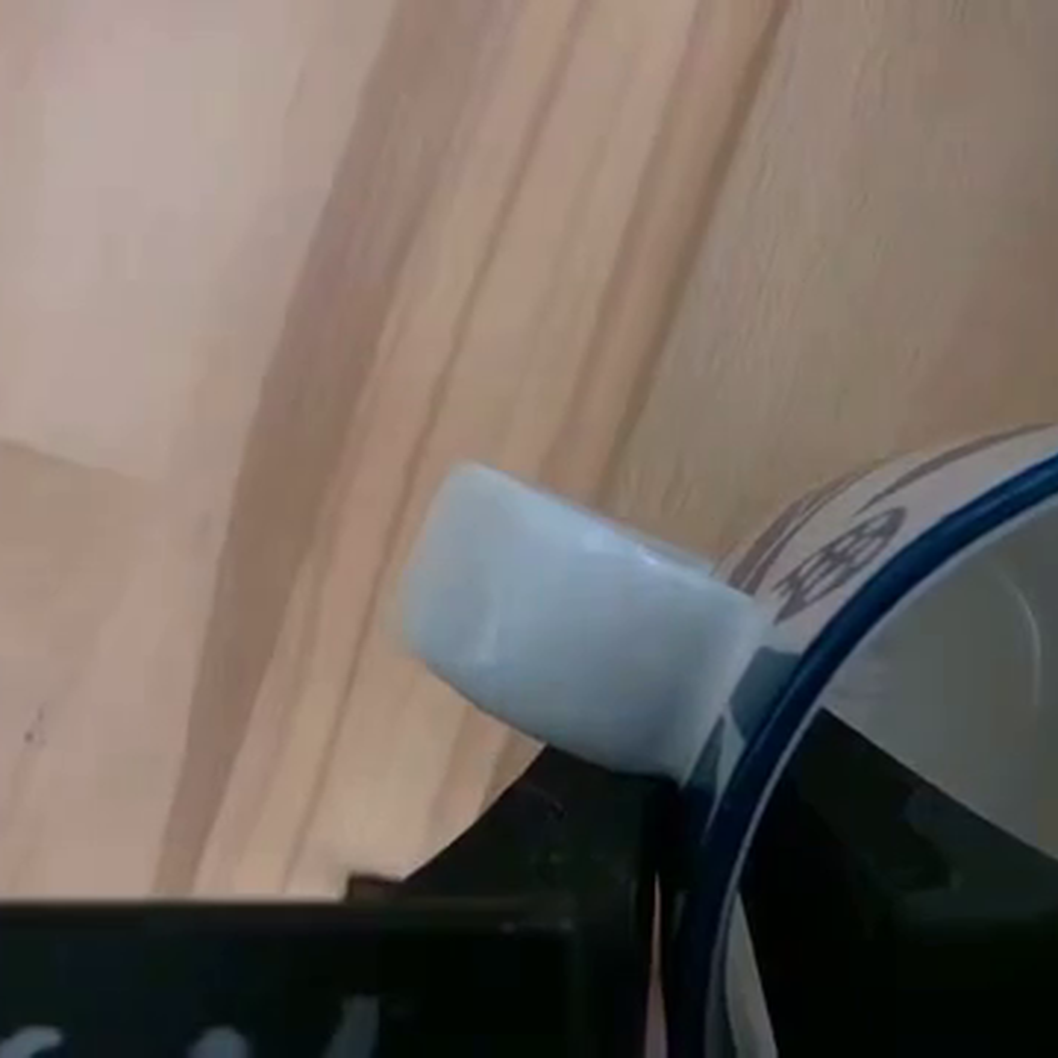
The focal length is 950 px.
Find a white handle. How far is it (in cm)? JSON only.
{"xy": [586, 630], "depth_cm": 8.3}
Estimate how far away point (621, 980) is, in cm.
6.0
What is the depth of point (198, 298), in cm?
27.8
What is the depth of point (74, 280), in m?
0.270
